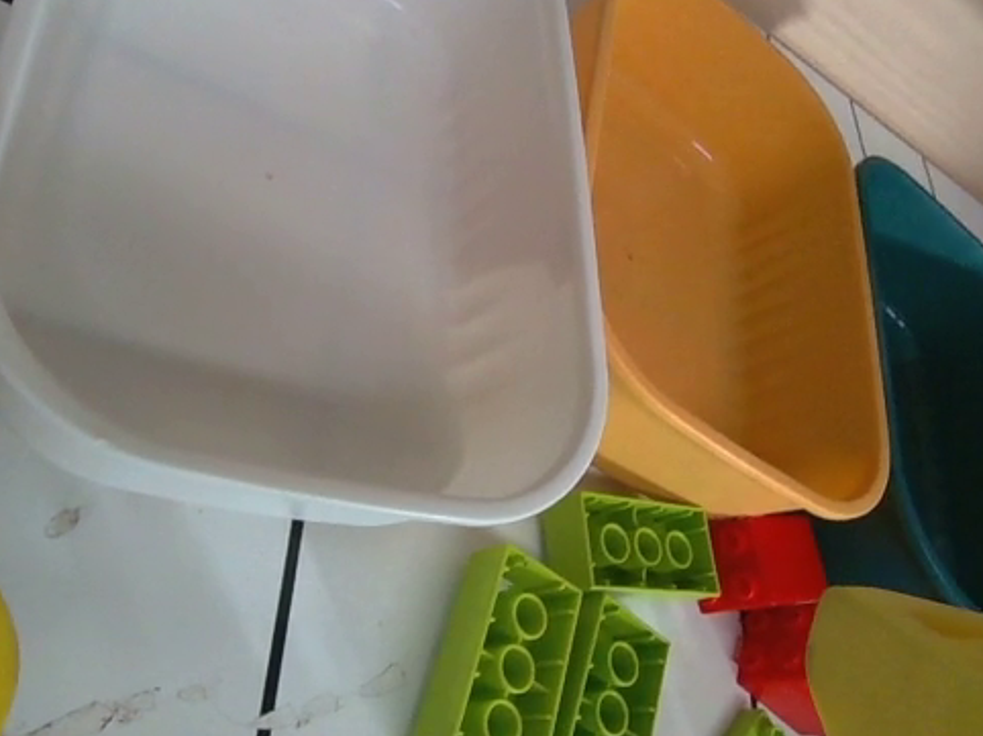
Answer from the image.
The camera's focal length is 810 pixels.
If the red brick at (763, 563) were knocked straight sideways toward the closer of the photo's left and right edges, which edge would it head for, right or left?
Right.

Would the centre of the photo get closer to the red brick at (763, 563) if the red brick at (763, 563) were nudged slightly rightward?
No.

